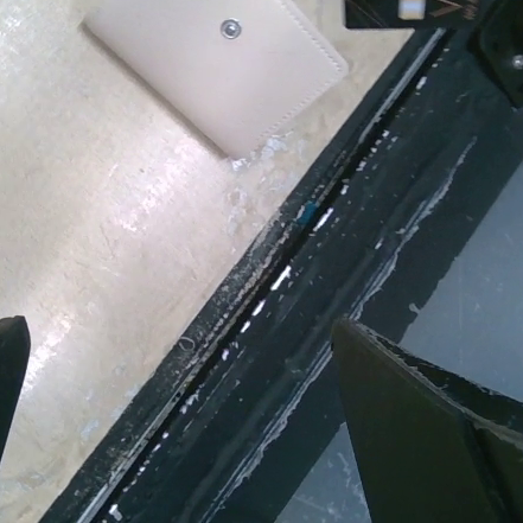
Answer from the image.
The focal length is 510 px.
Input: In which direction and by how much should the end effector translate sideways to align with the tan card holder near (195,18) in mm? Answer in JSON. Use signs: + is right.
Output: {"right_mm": 4}
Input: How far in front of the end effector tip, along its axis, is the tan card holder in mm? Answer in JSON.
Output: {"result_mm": 146}
